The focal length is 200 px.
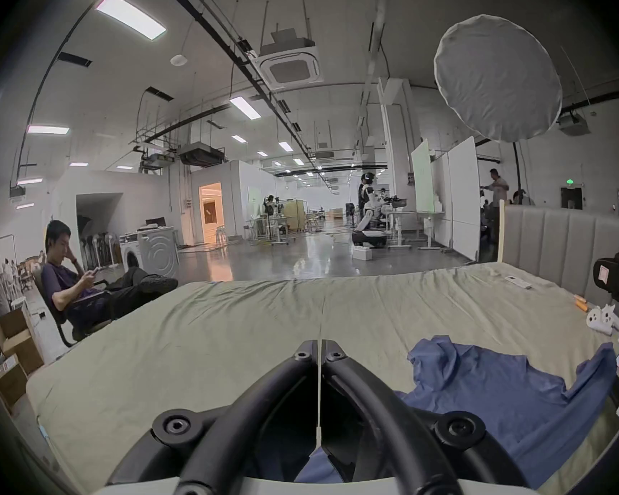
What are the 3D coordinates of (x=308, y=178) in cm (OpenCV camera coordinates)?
(-5.4, -259.7, 741.7)

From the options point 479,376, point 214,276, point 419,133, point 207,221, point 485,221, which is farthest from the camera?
point 207,221

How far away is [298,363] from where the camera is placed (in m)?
0.08

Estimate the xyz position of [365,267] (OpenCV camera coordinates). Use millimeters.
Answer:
(802, 285, 2852)

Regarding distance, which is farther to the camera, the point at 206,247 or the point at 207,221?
the point at 207,221

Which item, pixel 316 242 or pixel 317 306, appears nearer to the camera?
pixel 317 306

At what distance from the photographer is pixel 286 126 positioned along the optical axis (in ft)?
18.52

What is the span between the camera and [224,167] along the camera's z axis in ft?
22.39

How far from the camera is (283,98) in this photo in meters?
5.77

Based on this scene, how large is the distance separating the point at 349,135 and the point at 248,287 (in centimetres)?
809.5

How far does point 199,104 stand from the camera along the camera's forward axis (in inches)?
183.54

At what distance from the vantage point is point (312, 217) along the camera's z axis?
724.5 cm

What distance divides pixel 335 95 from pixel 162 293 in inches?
283.67

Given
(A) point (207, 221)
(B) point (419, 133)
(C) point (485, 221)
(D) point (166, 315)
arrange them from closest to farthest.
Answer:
(D) point (166, 315), (C) point (485, 221), (B) point (419, 133), (A) point (207, 221)

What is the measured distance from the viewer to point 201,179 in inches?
272.90

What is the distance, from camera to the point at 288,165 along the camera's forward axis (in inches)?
307.32

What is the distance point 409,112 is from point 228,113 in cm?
594.5

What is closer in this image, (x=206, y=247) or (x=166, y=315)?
(x=166, y=315)

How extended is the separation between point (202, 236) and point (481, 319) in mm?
8036

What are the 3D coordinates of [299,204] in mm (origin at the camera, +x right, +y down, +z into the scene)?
(-381, -1561, 7276)

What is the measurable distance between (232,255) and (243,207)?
2.69 metres

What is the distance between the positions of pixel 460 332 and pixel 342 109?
7.77 meters

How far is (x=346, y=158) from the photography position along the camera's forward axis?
747.5 centimetres
